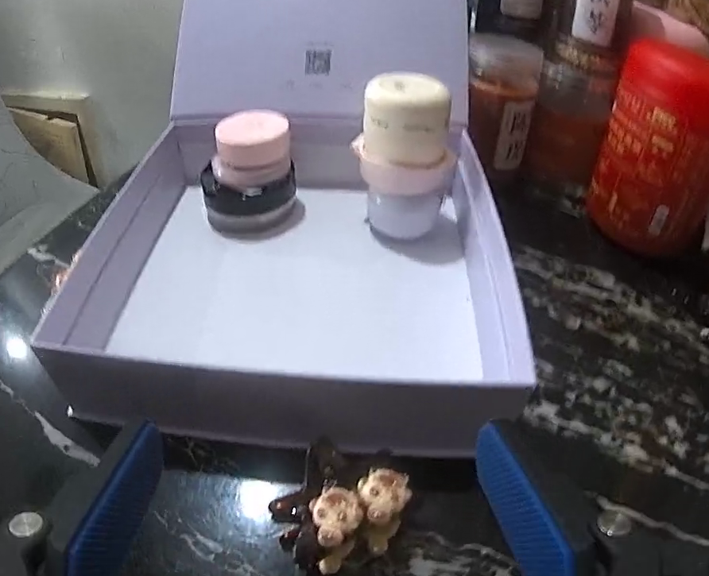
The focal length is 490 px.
Estimate the distance from the camera to the point at x=84, y=233.
Answer:
Seen from the camera, the point at x=84, y=233 lies at a depth of 33.1 centimetres.
Identify the one closer to the camera: the point at x=331, y=155 or the point at x=475, y=490.
Answer:
Comparing the point at x=331, y=155 with the point at x=475, y=490, the nearer to the camera is the point at x=475, y=490.
distance from camera to the point at x=423, y=550?
Answer:
The image puts the point at x=423, y=550 at a depth of 18.7 centimetres.
Of the point at x=17, y=556 and the point at x=482, y=249, which sits deeper in the scene?
Answer:
Measured from the camera, the farther of the point at x=17, y=556 and the point at x=482, y=249 is the point at x=482, y=249.
I need the actual distance from the point at x=84, y=233 to the point at x=482, y=249, not the on-screen one.
Answer:
Measured in 3D, the distance from the point at x=84, y=233 to the point at x=482, y=249 is 28.5 centimetres.
the depth at the point at x=408, y=87?
Answer:
From the viewpoint of this photo, the point at x=408, y=87 is 27.2 centimetres away.
